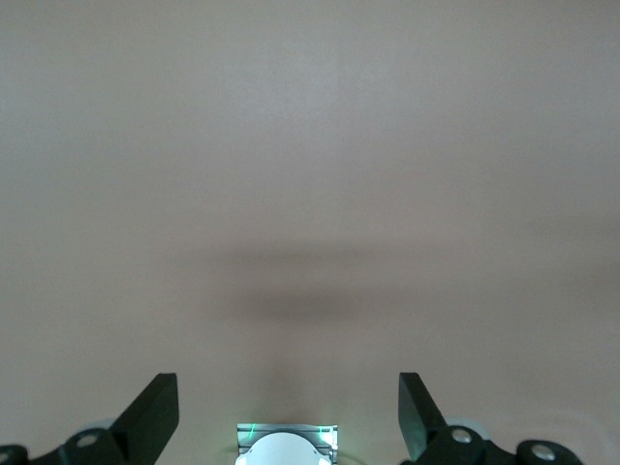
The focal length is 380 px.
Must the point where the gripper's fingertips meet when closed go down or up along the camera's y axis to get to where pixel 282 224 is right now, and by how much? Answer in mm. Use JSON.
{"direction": "up", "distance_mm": 83}

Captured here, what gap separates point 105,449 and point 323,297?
1.855 ft

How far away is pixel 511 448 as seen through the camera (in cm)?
72.3

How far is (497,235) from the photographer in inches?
24.78

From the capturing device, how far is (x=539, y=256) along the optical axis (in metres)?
0.636

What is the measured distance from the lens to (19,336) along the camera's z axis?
2.240 feet

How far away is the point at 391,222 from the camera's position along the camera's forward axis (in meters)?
0.627

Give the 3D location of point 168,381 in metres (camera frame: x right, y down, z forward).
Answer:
(-0.056, 0.056, 0.145)

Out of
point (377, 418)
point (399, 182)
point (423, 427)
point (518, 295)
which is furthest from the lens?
point (377, 418)

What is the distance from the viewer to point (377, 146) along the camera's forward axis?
23.61 inches

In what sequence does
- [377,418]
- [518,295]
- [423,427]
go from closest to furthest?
[423,427] → [518,295] → [377,418]

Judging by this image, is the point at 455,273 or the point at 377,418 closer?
the point at 455,273

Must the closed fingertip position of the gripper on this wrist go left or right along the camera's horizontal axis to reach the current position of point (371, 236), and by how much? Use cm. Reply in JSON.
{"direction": "right", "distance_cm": 10.9}

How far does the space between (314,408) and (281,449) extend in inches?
3.69

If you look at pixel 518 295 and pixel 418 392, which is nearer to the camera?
pixel 418 392

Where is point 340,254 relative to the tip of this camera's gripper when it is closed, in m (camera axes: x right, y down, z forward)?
(0.057, -0.032, 0.476)

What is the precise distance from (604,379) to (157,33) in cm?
96.9

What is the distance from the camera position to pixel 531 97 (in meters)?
0.579

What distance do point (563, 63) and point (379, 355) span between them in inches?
21.97

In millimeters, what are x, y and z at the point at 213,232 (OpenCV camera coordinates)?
(-168, -8, 634)

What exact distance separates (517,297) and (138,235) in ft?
2.185

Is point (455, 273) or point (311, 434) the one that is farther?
point (311, 434)

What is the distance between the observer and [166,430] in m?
0.136

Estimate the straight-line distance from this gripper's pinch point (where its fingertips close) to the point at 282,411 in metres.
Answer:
0.611

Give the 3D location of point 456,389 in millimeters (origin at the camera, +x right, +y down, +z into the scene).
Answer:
(268, 286, 696)

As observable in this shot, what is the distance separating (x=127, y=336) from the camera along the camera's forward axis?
0.680 meters

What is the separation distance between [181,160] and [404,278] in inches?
16.60
